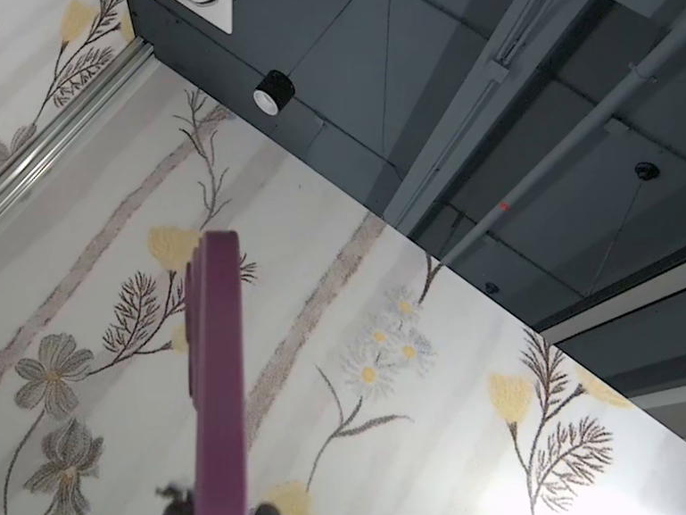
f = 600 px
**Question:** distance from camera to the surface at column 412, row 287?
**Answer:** 33.8 inches

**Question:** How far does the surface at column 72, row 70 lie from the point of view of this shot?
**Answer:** 30.9 inches

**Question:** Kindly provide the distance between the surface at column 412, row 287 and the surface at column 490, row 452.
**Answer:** 8.1 inches

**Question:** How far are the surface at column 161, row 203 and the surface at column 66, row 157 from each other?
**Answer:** 6.3 inches

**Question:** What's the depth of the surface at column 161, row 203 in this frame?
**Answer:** 32.3 inches

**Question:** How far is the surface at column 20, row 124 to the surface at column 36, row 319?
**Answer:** 10.0 inches

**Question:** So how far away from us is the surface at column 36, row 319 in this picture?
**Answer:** 29.1 inches

